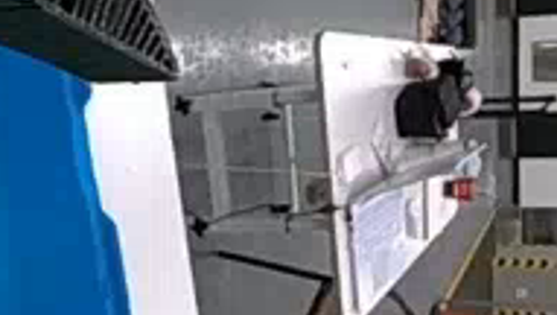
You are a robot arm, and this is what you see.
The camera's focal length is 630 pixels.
What is the depth value of point (1, 115) in m? Just the number.
0.46
What's the camera's distance to point (543, 296) in m? Just the number.
7.67
Length of the straight line joining point (1, 115) and point (243, 68) in m? Just the number.
2.01
farther from camera: point (243, 68) or point (517, 205)?
point (517, 205)
Point (147, 173) from point (517, 205), distance in m? Just the number.
9.44
What's the range from the camera to point (435, 30) in m? Just the number.
4.87
